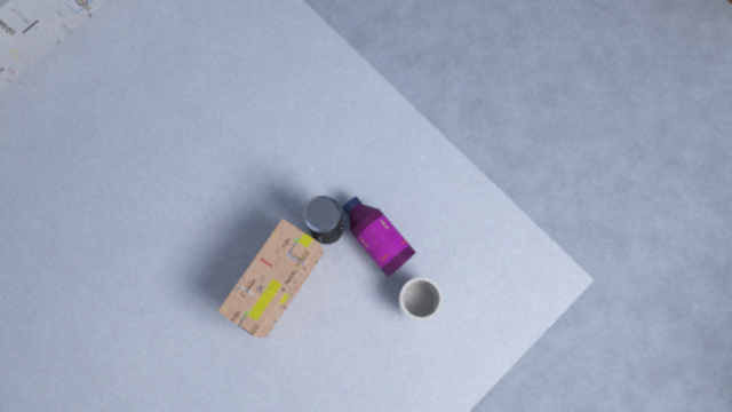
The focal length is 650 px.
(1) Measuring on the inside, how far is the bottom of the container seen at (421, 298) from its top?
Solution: 5.9 cm.
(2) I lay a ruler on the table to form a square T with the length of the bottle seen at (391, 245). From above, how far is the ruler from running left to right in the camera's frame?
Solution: 41°.
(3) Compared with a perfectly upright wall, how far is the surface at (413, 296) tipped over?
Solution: 90°.
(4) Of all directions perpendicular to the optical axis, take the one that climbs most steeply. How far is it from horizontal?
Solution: 11°.
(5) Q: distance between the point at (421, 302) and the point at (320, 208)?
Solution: 23.5 cm.
